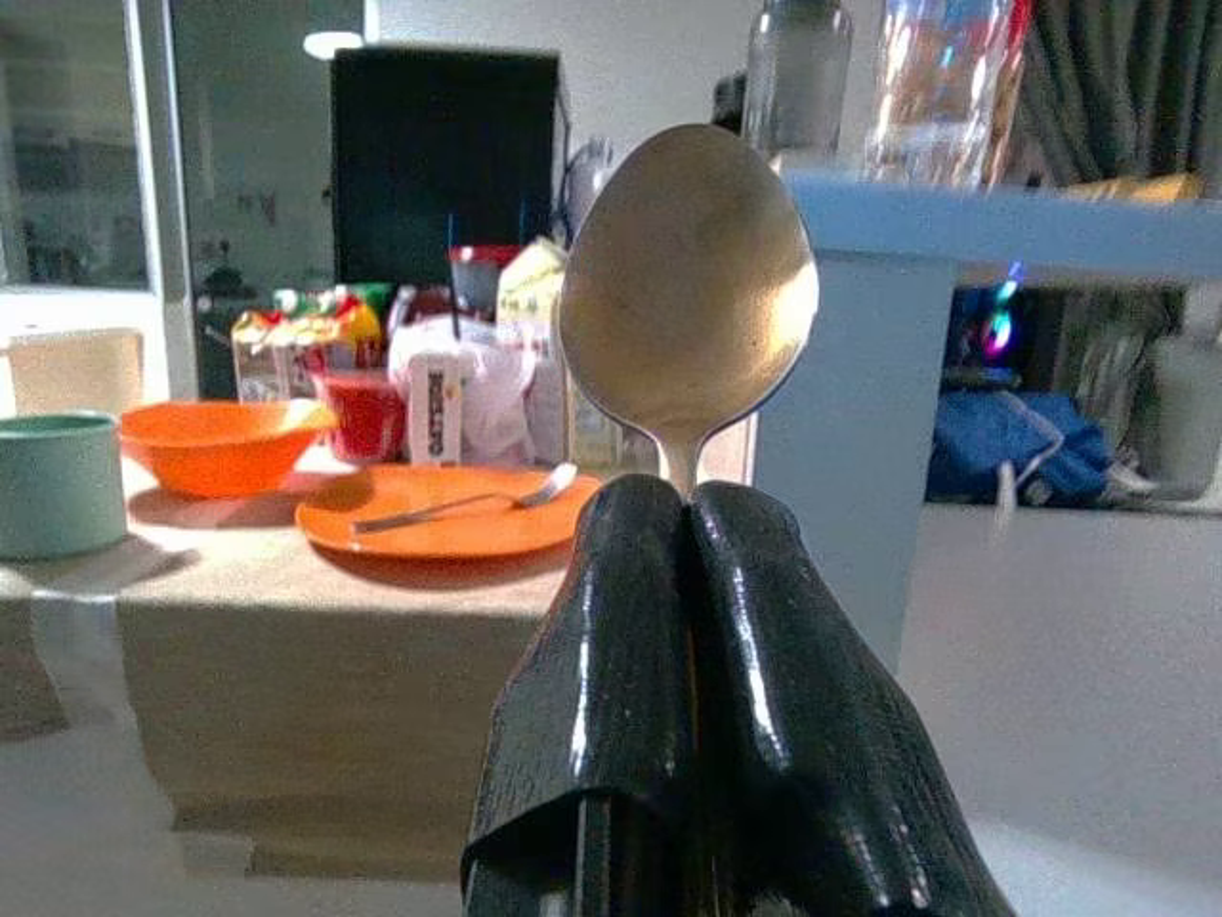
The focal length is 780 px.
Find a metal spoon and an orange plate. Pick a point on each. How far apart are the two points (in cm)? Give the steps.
Metal spoon: pixel (690, 293), depth ≈ 13.3 cm
Orange plate: pixel (449, 516), depth ≈ 57.0 cm
Offset across the image ≈ 15.5 cm
Depth offset = 57.0 − 13.3 = 43.7 cm
Distance = √(offset across the image² + depth offset²) = √(15.5² + 43.7²) = 46.4 cm
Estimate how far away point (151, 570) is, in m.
0.454
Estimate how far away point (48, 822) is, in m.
0.458
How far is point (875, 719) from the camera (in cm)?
6.1
